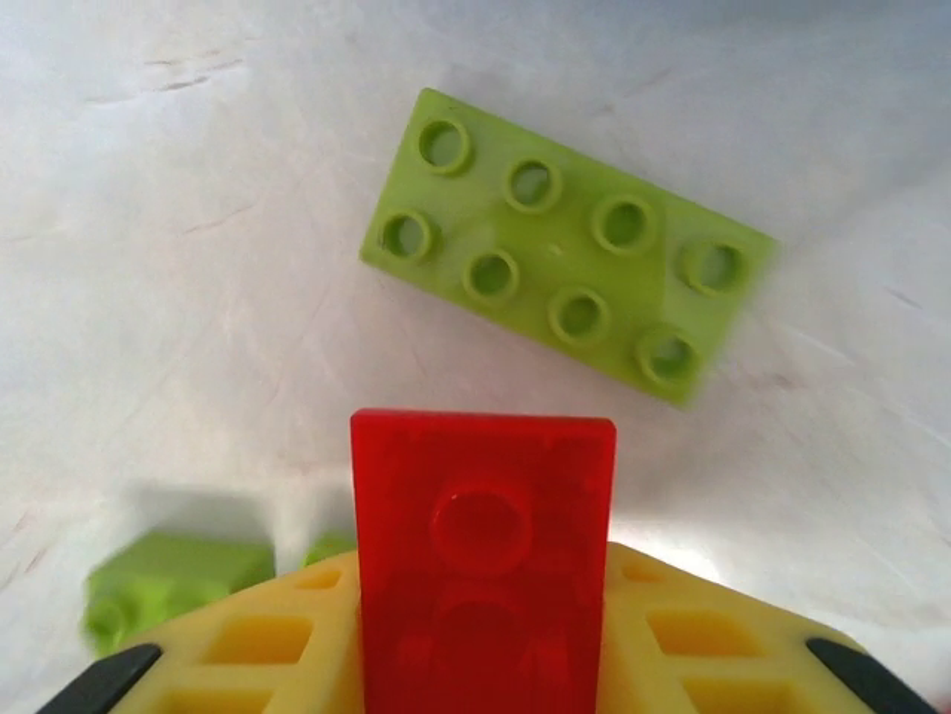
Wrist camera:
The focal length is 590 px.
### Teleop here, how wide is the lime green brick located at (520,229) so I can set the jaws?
Approx. 1.2 inches

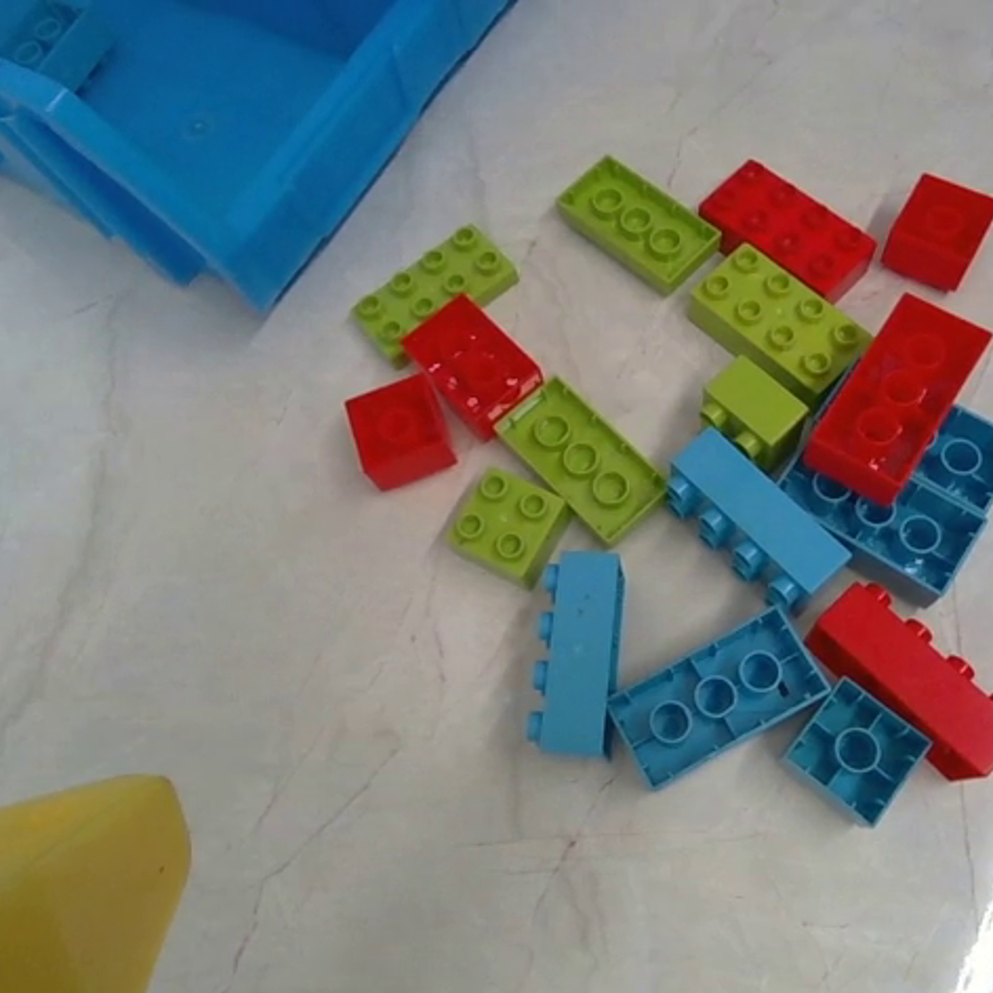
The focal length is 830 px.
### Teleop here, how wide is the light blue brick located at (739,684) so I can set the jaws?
Approx. 1.2 inches

